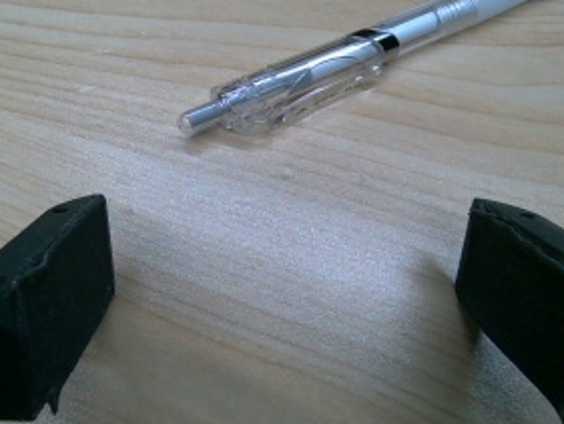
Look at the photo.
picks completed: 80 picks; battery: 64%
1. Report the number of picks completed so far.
80 picks
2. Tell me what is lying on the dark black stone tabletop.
The surface is actually light wood grain, not black stone, and a clear-barrelled pen is lying on it.
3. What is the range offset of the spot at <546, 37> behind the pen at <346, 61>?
0.022 metres
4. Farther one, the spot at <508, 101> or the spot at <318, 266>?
The spot at <508, 101>
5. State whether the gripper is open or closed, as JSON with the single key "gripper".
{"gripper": "open"}
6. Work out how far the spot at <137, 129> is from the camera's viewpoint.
0.117 metres
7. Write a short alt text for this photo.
Clear pen on a wooden surface
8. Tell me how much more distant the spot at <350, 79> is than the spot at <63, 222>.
0.058 metres
